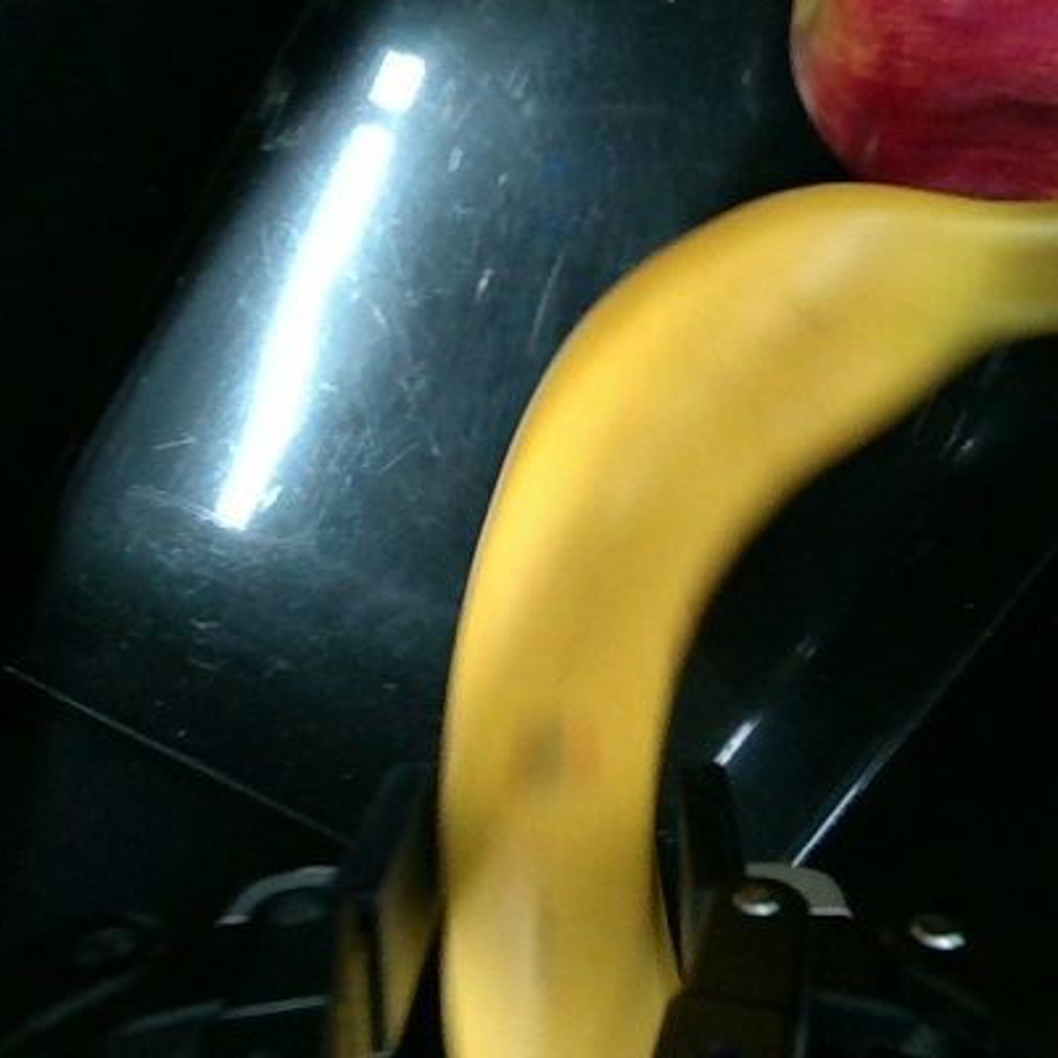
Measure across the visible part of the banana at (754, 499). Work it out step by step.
Physical size ≈ 11.9 cm
Opposite edges: (446, 914), (977, 201)
Size in the image = sqrt((977 - 446)^2 + (914 - 201)^2) = 889 px
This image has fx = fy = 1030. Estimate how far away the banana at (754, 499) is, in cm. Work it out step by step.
Depth = focal length * physical size / size in the image = 1030 * 11.9 / 889 = 13.8 cm
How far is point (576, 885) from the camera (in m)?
0.13
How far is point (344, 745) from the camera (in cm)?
26.7
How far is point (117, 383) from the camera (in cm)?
23.9
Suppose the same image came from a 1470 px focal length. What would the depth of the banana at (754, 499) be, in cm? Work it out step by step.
Depth = focal length * physical size / size in the image = 1470 * 11.9 / 889 = 19.7 cm
